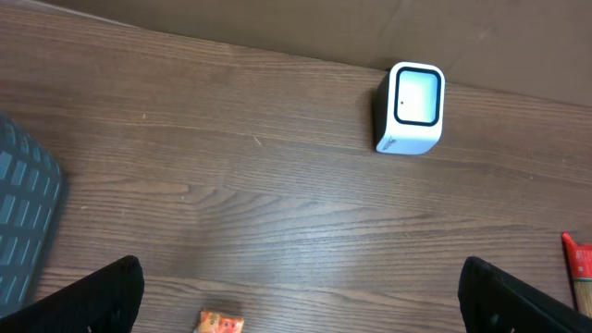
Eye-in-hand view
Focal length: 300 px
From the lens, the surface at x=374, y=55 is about 0.519 m away.
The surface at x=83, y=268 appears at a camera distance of 0.375 m.
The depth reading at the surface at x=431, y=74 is 0.447 m.
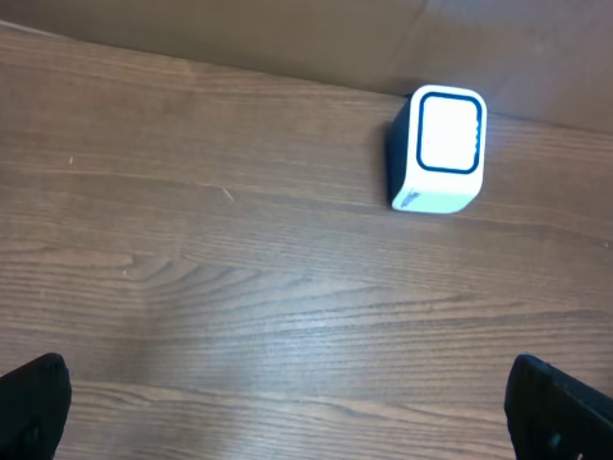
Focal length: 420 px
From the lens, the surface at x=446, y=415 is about 0.435 m away.
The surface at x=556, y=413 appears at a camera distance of 0.075 m.
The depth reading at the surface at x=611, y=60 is 0.487 m.
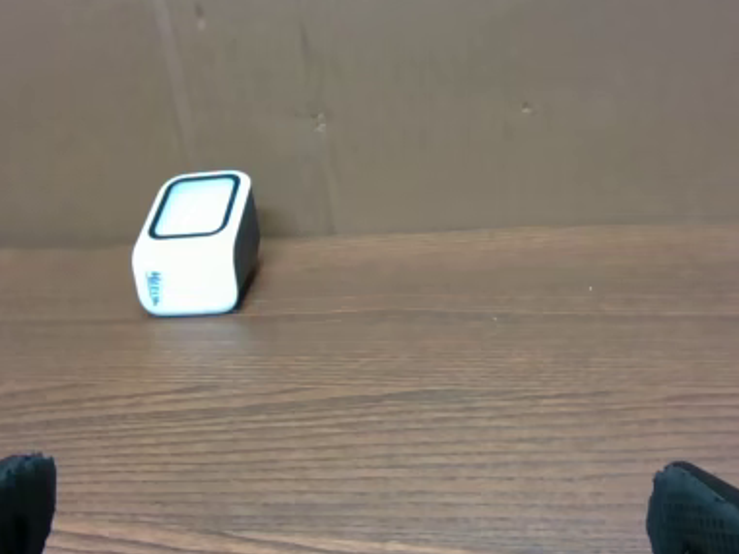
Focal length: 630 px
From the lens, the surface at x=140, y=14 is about 0.596 m away.
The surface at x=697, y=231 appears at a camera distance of 0.581 m.
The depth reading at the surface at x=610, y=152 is 0.585 m.
